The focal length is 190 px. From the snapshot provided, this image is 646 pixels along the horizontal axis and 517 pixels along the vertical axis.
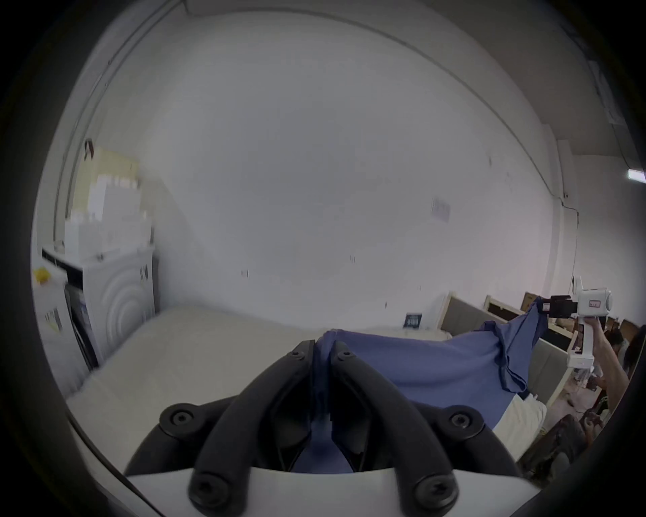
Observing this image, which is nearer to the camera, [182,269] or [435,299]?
[182,269]

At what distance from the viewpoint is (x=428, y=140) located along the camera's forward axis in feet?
3.922

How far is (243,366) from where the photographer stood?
675 mm

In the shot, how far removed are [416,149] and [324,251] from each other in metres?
1.046

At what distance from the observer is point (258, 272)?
1115 millimetres

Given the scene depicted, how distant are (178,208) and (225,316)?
0.740 metres

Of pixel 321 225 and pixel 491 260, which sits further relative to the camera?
pixel 491 260

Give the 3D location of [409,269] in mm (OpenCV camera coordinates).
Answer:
(642, 79, 1331)

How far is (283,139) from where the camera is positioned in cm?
100.3

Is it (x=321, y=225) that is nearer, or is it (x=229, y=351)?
(x=229, y=351)

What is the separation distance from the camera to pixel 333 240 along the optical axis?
1.178m

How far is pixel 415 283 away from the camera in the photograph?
1.361m

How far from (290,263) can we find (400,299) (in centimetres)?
85.6

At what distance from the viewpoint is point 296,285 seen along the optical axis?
3.858 ft

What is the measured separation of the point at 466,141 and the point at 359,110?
1.178 m

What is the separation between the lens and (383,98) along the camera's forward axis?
1065mm

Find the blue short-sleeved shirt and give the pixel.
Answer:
(420, 370)

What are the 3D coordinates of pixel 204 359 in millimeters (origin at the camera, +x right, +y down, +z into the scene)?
(-496, 419, 629)
